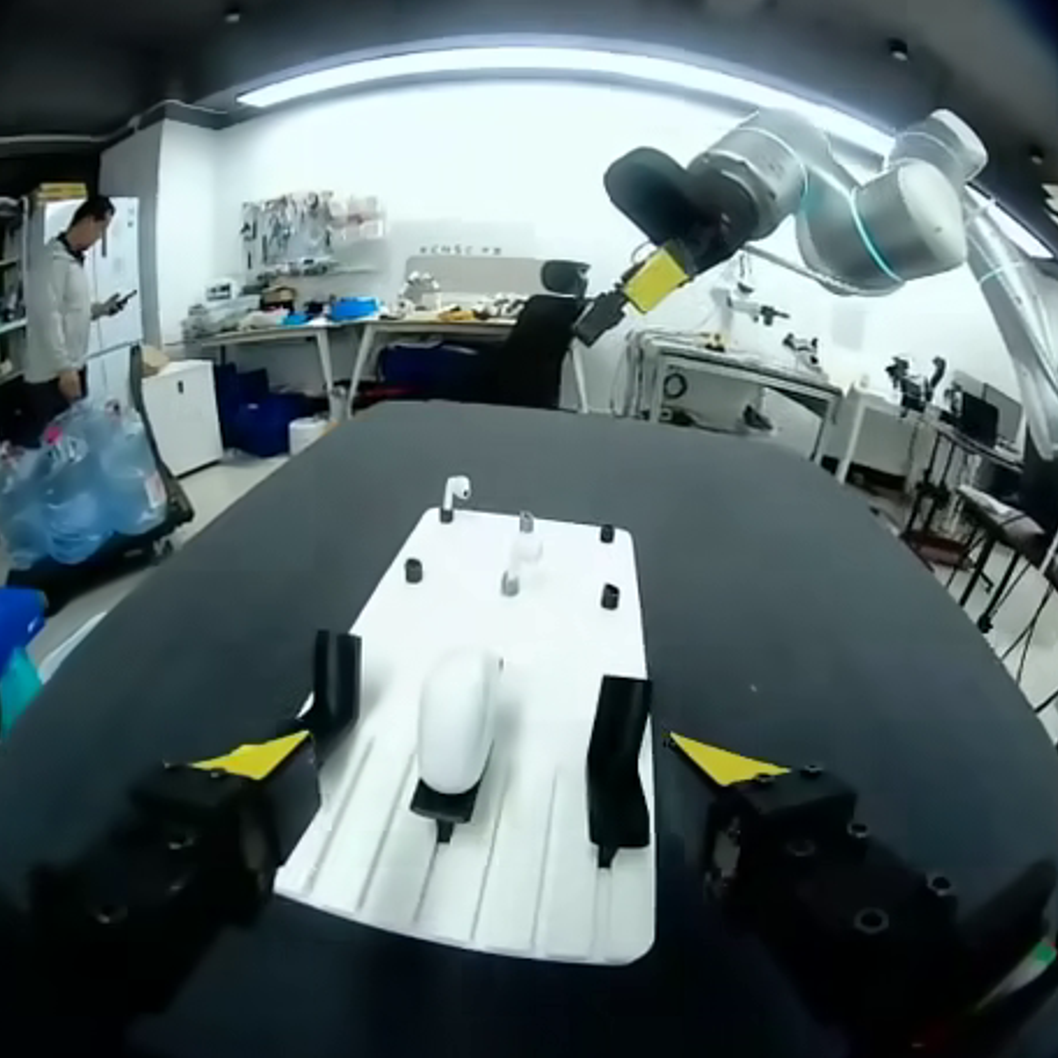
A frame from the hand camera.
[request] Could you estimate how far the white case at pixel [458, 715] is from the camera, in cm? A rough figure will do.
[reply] The white case at pixel [458, 715] sits about 16 centimetres away.
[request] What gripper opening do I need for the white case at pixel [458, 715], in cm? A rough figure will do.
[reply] 3 centimetres or so.
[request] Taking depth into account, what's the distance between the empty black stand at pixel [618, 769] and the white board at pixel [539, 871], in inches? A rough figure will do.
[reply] That's roughly 2 inches.
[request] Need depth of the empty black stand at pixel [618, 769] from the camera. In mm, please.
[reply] Close to 167 millimetres.
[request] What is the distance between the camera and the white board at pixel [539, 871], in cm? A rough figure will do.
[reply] Close to 15 centimetres.
